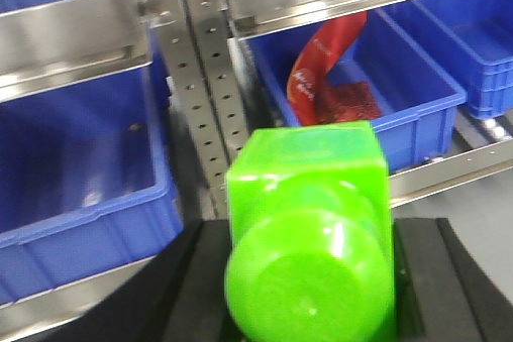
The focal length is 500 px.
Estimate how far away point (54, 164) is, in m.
1.214
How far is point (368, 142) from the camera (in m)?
0.110
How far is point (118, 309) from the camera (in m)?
0.080
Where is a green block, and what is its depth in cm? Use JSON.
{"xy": [306, 193], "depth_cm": 9.5}
